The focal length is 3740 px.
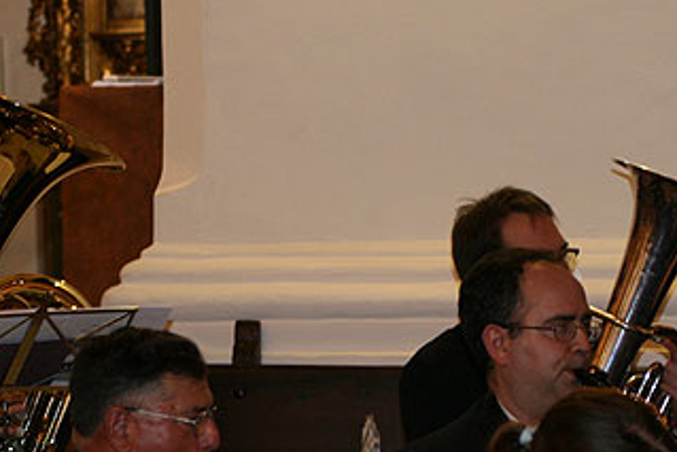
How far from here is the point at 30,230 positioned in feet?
80.9

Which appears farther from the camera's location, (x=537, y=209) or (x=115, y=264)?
(x=115, y=264)

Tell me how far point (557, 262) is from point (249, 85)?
358 cm

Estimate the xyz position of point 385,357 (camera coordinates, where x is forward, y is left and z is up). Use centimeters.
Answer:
(1087, -14, -38)

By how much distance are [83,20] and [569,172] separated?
13.9 meters

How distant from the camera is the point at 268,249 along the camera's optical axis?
1126cm

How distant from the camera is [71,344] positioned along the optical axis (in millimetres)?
8460

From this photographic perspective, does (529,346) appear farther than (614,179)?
No

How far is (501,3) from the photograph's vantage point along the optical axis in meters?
11.1

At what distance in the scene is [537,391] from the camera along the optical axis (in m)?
7.43

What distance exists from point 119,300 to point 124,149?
1620mm

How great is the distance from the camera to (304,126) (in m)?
11.3

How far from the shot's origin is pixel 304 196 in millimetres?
11268

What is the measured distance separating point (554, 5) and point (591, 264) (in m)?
0.80

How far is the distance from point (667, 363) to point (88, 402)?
247 cm

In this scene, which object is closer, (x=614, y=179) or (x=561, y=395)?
(x=561, y=395)

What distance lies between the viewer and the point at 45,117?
31.2 ft

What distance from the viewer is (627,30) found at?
11101 millimetres

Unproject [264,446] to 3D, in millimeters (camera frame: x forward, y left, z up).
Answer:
(10344, 205, -610)

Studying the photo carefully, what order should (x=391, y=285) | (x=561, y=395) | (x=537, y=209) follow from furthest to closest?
(x=391, y=285) → (x=537, y=209) → (x=561, y=395)

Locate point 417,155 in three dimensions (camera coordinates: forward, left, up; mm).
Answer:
(11144, -234, 208)

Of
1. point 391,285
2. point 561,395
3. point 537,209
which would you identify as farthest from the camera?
point 391,285

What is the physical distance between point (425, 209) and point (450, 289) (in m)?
0.37
